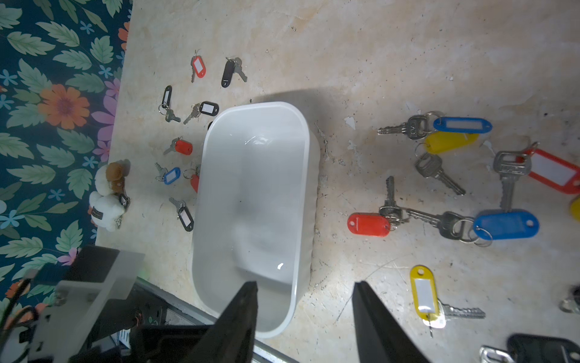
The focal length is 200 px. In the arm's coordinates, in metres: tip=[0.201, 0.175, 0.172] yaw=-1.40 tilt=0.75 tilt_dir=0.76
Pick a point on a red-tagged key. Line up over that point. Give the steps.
Red-tagged key: at (365, 223)
Where the gripper would land: (360, 243)
Error right in the picture ≈ 0.007 m
Error up in the picture ≈ 0.022 m
Picture right, in the arm's axes = (cos(yaw), sin(yaw)) = (cos(-1.40), sin(-1.40)) = (0.170, -0.985)
Picture up, in the arm's axes = (-sin(yaw), cos(yaw)) = (0.985, 0.170)
Move = error right · picture right + error up · picture up = 0.007 · (0.170, -0.985) + 0.022 · (0.985, 0.170) = (0.023, -0.003) m
Goal = tip + move = (0.201, 0.175) + (0.023, -0.003) = (0.224, 0.172) m
Distance to move = √(0.023² + (-0.003)²) = 0.023 m
Lined up before moving (within 0.02 m)? 0.023 ≥ 0.02, so no
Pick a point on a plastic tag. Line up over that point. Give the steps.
Plastic tag: at (514, 224)
Where the gripper would land: (360, 243)
Error right in the picture ≈ 0.135 m
Error up in the picture ≈ 0.025 m
Picture right, in the arm's axes = (cos(yaw), sin(yaw)) = (cos(-1.40), sin(-1.40)) = (0.170, -0.985)
Picture up, in the arm's axes = (-sin(yaw), cos(yaw)) = (0.985, 0.170)
Move = error right · picture right + error up · picture up = 0.135 · (0.170, -0.985) + 0.025 · (0.985, 0.170) = (0.048, -0.129) m
Goal = tip + move = (0.201, 0.175) + (0.048, -0.129) = (0.249, 0.046) m
Distance to move = √(0.048² + (-0.129)²) = 0.138 m
Lined up before moving (within 0.02 m)? 0.138 ≥ 0.02, so no
